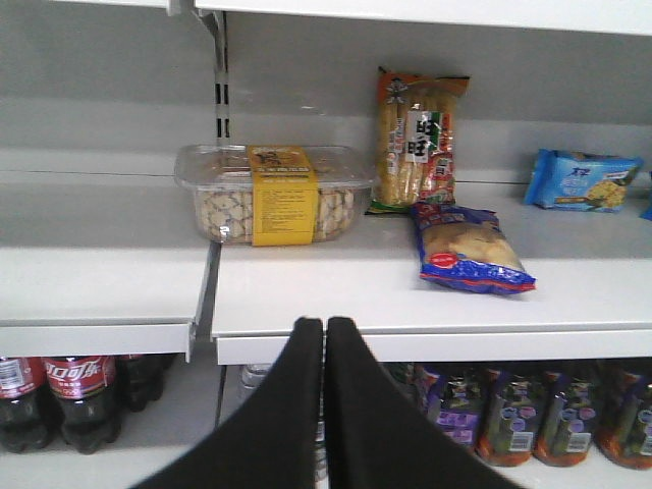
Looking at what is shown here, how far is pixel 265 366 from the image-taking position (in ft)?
1.688

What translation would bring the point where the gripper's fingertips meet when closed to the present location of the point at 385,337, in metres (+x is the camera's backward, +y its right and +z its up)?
(-0.349, 0.049, -0.071)

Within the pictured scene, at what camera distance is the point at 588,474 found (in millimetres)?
680

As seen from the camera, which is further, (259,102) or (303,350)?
(259,102)

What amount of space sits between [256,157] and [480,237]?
11.19 inches

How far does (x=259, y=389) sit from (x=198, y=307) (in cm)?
41.5

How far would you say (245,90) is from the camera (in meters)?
0.728

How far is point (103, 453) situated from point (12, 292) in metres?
0.268

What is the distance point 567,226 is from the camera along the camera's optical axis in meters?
0.718

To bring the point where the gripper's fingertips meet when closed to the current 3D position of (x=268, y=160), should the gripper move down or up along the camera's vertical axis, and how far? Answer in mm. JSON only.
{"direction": "up", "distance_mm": 113}

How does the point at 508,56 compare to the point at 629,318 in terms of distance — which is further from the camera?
the point at 508,56

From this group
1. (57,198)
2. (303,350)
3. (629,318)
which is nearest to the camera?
(303,350)

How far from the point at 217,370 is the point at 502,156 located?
55.9 cm

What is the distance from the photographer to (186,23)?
0.680 meters

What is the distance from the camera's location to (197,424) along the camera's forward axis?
69.1 centimetres

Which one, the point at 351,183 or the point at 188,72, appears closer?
the point at 351,183

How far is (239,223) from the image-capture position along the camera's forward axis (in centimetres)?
58.8

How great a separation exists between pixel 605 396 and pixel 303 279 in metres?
0.468

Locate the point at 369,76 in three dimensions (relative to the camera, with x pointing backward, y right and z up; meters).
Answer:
(-0.740, 0.054, 0.221)

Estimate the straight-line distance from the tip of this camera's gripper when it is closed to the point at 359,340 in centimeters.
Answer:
1.8

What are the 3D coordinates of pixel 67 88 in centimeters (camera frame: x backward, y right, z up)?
(-69.3, -35.9, 19.1)

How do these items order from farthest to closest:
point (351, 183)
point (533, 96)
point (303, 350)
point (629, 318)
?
1. point (533, 96)
2. point (351, 183)
3. point (629, 318)
4. point (303, 350)

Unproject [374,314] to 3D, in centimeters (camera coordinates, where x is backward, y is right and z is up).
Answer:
(-48.6, 4.1, -8.2)

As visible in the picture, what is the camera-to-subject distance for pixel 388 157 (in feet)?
2.336

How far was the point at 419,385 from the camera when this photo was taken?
677mm

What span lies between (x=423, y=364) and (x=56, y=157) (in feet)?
1.936

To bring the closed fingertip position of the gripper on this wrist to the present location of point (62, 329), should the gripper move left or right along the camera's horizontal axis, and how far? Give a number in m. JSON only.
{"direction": "left", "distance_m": 0.239}
